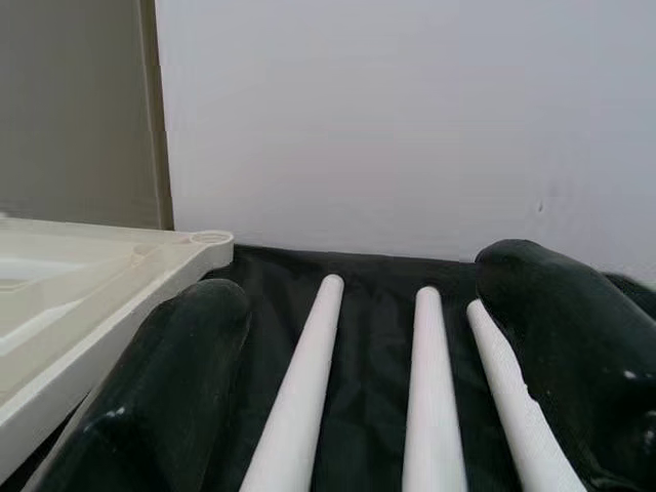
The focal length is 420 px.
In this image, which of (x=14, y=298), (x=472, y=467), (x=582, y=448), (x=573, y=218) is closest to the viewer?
(x=582, y=448)

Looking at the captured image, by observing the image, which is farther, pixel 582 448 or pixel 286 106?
pixel 286 106

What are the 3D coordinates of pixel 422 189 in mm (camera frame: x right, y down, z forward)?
(123, -68, 546)

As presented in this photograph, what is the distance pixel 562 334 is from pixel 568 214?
1.769ft

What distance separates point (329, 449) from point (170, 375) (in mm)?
230

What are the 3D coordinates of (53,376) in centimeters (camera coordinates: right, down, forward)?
(-18.3, 9.0, 27.5)

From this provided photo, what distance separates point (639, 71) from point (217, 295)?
57.9 centimetres

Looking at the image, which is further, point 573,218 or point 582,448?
point 573,218

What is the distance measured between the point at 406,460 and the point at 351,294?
0.793 ft

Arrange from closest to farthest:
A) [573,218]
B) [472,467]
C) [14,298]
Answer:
[472,467]
[14,298]
[573,218]

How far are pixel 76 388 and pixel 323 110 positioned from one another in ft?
1.338

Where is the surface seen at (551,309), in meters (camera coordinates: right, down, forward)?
(0.038, 0.012, 0.071)

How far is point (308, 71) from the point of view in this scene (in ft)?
1.722

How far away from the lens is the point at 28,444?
0.241 m

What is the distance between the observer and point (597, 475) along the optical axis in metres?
0.063

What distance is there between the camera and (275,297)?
1.494 ft

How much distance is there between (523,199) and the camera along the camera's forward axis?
0.534 meters

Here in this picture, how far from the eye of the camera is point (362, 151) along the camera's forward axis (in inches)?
21.45

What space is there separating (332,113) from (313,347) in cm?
32.4

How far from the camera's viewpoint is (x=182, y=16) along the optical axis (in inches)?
20.93

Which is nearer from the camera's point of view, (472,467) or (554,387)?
(554,387)

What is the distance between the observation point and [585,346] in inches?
2.48

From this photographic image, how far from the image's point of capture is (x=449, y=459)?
9.33 inches
